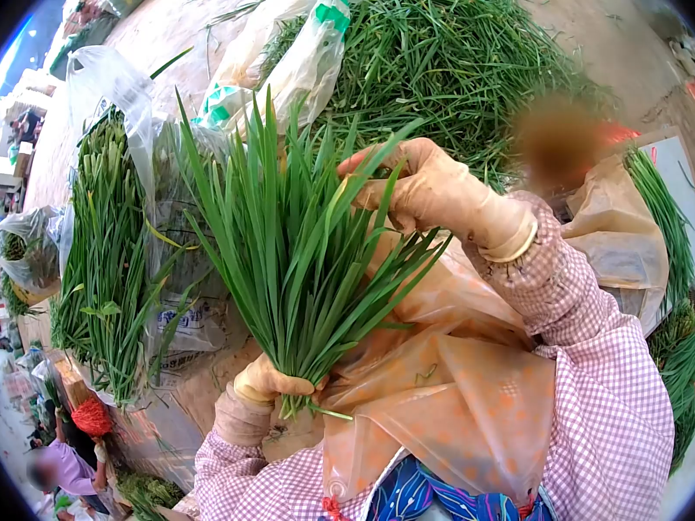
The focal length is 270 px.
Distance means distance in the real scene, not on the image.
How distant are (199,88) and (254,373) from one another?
105.1cm

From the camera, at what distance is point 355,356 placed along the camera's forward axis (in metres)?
0.298

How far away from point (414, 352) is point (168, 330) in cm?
33.9

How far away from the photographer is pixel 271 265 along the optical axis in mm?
235

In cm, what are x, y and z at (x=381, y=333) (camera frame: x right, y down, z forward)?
(4.0, 8.6, 30.7)

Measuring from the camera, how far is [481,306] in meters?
0.348

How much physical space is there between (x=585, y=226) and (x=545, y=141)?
1.389 feet

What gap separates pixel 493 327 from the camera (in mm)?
293

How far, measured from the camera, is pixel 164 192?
0.289 meters

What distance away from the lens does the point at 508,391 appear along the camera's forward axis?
194mm

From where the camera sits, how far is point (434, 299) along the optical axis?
35.9cm

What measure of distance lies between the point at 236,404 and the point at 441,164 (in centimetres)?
36.4

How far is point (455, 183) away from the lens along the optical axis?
0.584 ft

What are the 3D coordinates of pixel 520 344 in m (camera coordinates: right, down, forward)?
(0.219, 0.106, 0.273)

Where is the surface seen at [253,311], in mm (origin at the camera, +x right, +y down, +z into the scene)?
(-91, 49, 244)

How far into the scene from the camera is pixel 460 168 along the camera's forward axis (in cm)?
18.3
